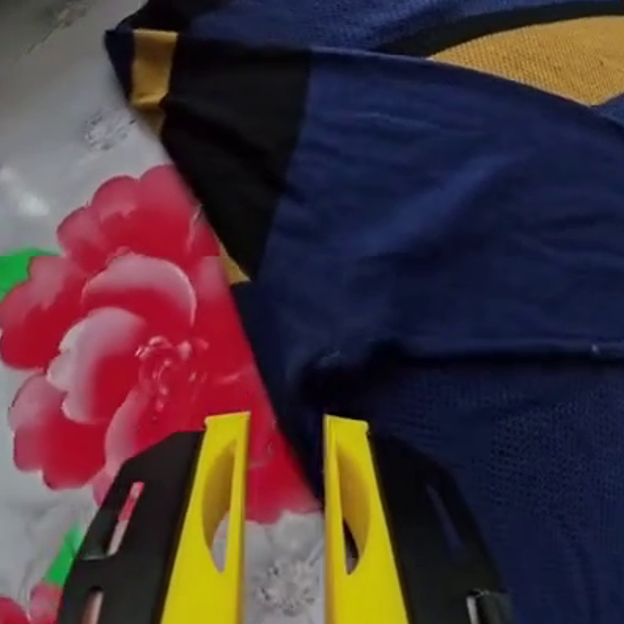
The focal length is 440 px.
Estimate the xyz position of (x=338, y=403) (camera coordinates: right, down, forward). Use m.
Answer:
(0.011, 0.037, 0.180)

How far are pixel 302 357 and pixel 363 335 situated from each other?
27 millimetres

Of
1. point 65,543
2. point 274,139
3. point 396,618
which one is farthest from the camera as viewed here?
point 274,139

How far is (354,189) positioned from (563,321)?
0.120 meters

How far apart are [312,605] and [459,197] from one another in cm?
20.4

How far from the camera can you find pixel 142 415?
0.592 feet

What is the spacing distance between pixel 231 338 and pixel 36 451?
0.347 feet

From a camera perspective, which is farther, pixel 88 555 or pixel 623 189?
pixel 623 189

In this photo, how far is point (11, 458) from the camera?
0.561ft

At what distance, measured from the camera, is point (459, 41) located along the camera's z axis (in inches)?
9.61

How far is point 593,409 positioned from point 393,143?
16.4 cm

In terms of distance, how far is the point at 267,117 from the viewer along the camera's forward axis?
213 mm

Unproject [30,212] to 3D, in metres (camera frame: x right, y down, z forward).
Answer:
(-0.142, -0.058, 0.203)

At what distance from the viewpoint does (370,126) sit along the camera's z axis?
8.56 inches

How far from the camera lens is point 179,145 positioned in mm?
207

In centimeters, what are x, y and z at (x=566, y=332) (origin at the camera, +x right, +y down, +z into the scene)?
(12.6, 0.5, 20.2)

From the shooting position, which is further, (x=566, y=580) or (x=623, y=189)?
(x=623, y=189)

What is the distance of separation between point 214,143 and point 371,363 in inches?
4.98

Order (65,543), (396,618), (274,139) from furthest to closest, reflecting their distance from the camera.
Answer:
(274,139)
(65,543)
(396,618)

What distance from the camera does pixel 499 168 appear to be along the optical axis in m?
0.219

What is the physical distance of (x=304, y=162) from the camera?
0.683 feet

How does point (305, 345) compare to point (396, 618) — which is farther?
point (305, 345)

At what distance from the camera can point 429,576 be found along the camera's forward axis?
0.069 meters
